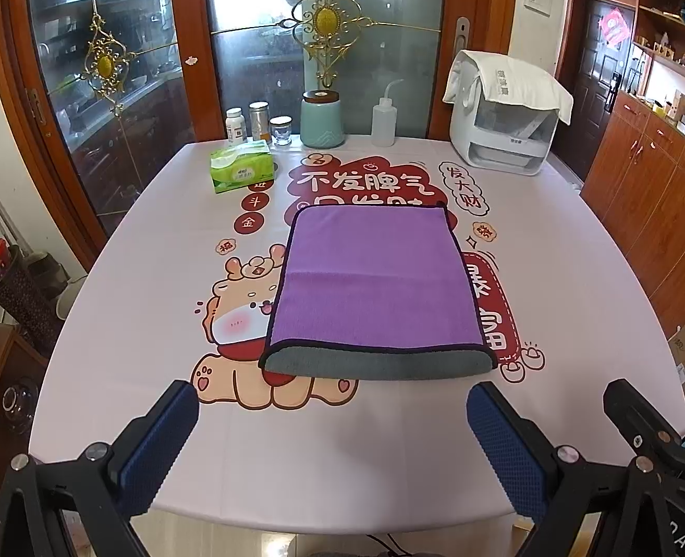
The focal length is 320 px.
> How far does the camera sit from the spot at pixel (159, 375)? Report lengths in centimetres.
Estimated at 36.2 cm.
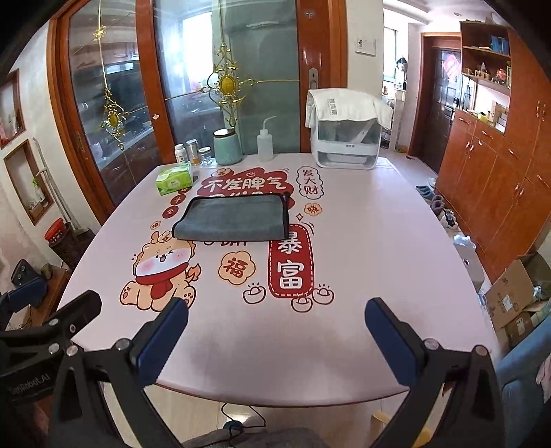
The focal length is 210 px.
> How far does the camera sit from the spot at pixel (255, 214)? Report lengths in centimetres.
Estimated at 55.6 cm.
